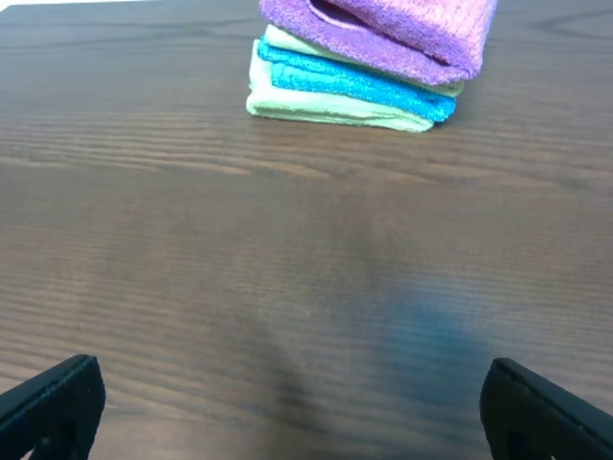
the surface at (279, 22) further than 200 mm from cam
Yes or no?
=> yes
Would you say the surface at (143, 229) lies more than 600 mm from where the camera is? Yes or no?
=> no
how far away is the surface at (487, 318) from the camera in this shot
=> around 234 mm
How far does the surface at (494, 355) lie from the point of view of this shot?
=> around 220 mm
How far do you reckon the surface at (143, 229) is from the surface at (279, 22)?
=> around 177 mm
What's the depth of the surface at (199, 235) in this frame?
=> around 285 mm
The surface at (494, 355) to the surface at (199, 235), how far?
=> around 194 mm
